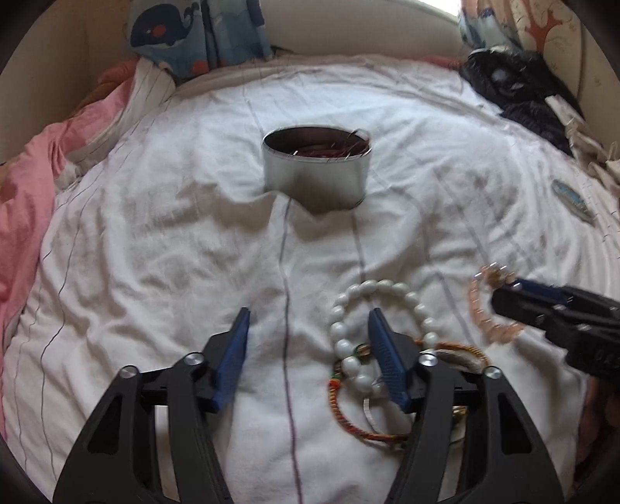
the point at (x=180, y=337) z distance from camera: 4.4 inches
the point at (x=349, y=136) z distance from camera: 8.5 inches
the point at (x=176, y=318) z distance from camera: 4.7 inches
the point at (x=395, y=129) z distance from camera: 11.3 inches
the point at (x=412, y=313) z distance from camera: 5.0 inches
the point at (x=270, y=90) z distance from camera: 19.6 inches
